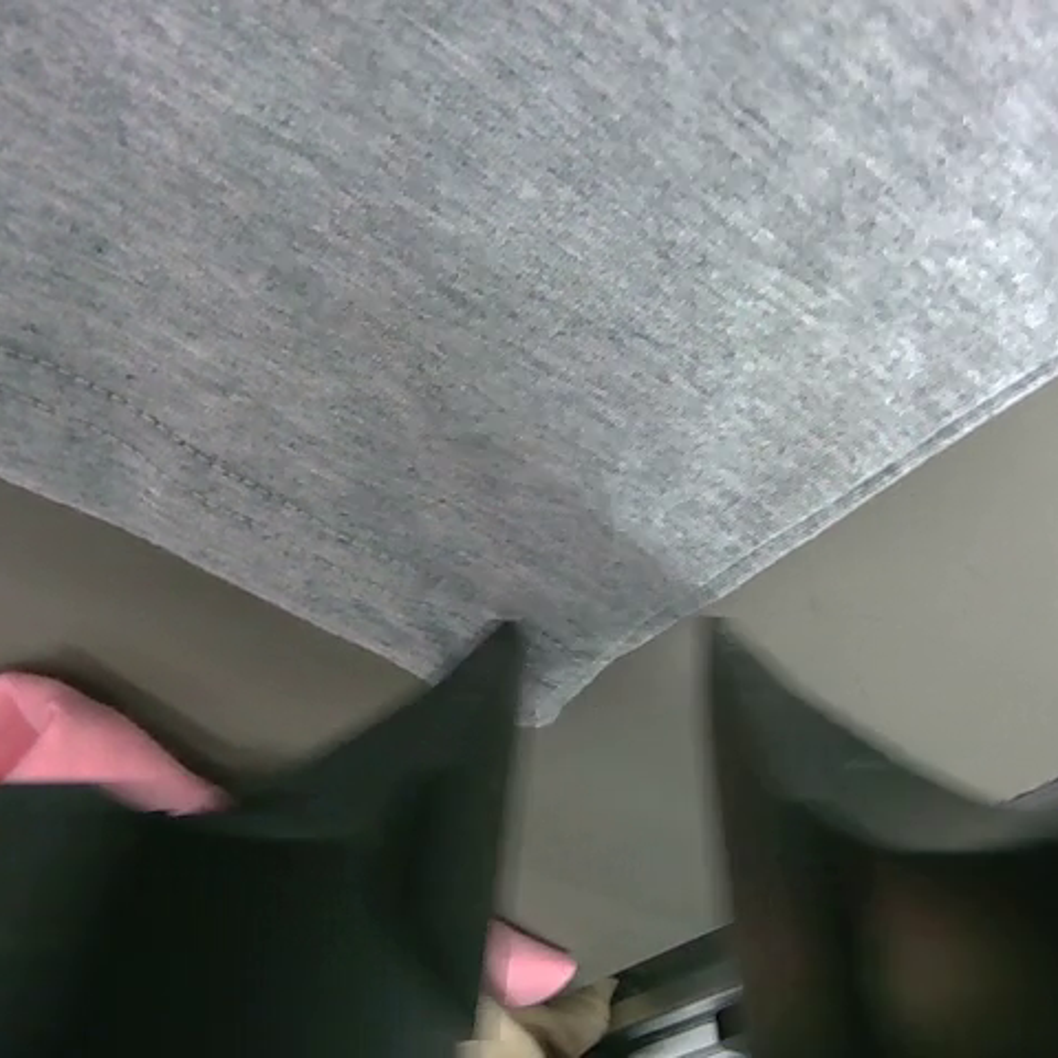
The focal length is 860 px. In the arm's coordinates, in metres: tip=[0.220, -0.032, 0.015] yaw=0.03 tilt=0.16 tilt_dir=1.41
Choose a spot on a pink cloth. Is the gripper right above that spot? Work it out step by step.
Pink cloth: at (7, 728)
Where the gripper would land: (609, 614)
Error right in the picture ~ -0.112 m
Error up in the picture ~ -0.017 m
Picture right, in the arm's axes = (cos(yaw), sin(yaw)) = (cos(0.03), sin(0.03)) = (1.000, 0.030)
Picture up, in the arm's axes = (-sin(yaw), cos(yaw)) = (-0.030, 1.000)
Move = error right * picture right + error up * picture up = -0.112 * (1.000, 0.030) + (-0.017) * (-0.030, 1.000) = (-0.111, -0.020) m
Target = tip + move = (0.220, -0.032) + (-0.111, -0.020) = (0.109, -0.052) m
Length of the move = sqrt((-0.111)**2 + (-0.020)**2) = 0.113 m
Lined up (within 0.02 m)? 0.113 >= 0.02, so no
